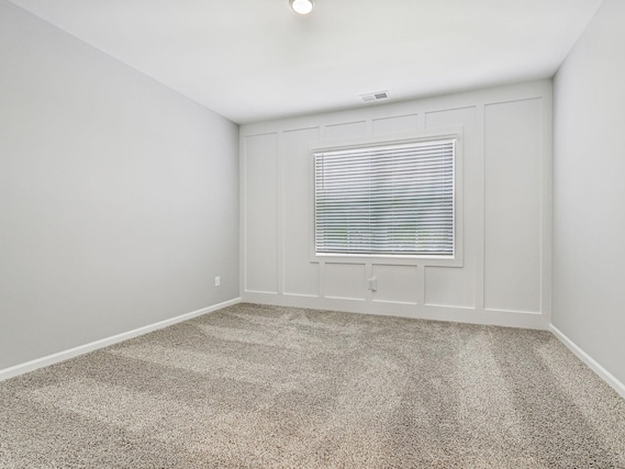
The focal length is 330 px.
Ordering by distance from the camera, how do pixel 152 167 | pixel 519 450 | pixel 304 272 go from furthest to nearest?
pixel 304 272 → pixel 152 167 → pixel 519 450

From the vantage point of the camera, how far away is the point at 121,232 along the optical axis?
3060mm

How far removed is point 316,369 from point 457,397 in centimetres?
95

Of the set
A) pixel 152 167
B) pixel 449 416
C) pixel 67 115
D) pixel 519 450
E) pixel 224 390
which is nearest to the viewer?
pixel 519 450

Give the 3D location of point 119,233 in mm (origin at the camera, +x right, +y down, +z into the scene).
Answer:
(-1738, -10, 3039)

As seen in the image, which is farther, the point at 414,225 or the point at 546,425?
the point at 414,225

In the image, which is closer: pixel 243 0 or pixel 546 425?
pixel 546 425

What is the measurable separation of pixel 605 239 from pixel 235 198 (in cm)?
394

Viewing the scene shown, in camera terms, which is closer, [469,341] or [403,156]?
[469,341]

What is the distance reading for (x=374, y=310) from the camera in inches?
155

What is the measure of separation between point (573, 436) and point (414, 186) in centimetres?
272

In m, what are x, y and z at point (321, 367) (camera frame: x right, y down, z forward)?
(0.07, 0.97, 2.40)

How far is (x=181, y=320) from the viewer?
3711 millimetres

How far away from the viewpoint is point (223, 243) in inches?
172

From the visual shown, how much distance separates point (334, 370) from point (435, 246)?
1995 millimetres

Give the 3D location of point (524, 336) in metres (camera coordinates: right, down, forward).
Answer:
(1.99, 0.96, 2.97)

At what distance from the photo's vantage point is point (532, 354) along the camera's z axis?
255 cm

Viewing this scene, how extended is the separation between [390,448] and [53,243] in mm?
2676

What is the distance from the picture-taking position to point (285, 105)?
398 cm

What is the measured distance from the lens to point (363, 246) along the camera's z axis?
4041mm

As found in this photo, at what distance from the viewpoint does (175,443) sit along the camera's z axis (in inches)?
60.5

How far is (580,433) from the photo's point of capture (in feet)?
4.99

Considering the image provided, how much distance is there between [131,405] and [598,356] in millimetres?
2997
